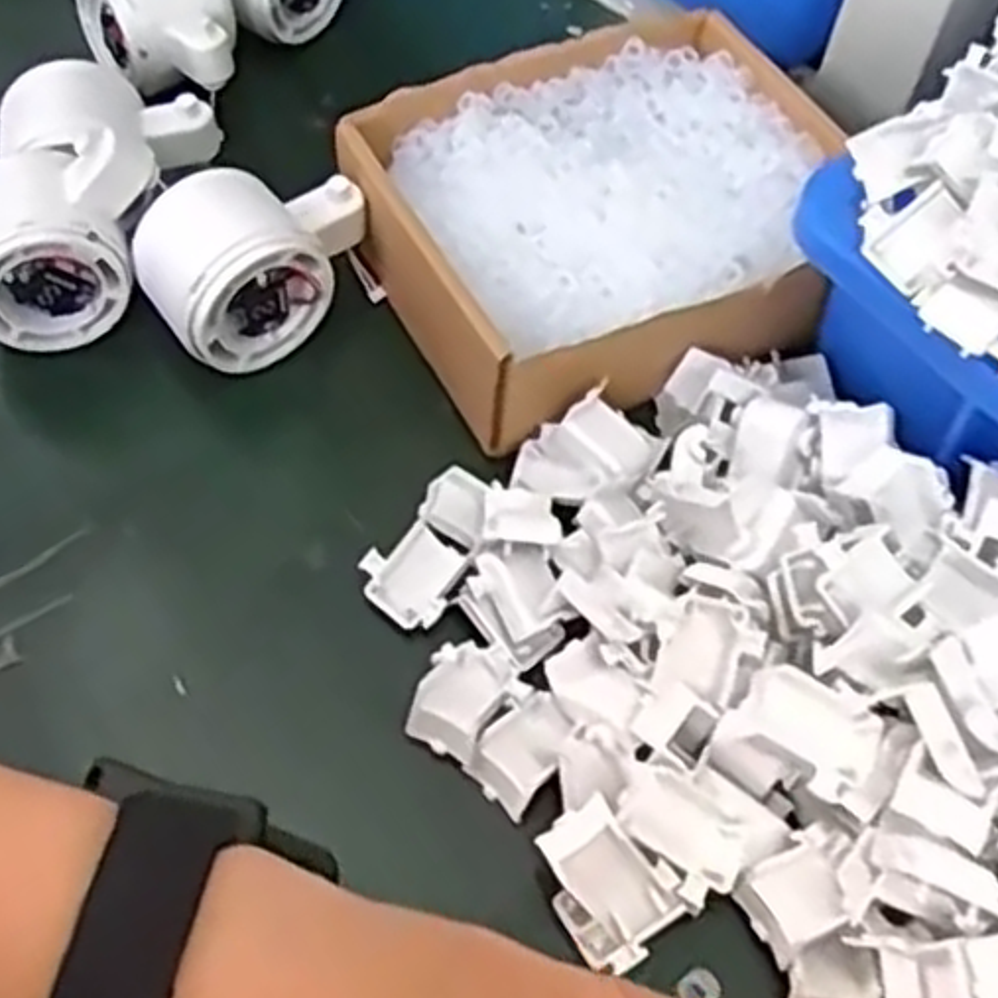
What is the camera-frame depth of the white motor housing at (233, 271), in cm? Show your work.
Edge pixels: (132, 238), (361, 238)
Real span across the view ≈ 8.4 cm
Apparent span = 361 - 132 = 229 px
Focal length ≈ 1220 px
Depth = focal length × real span / apparent span = 1220 × 8.4 / 229 = 44.8 cm
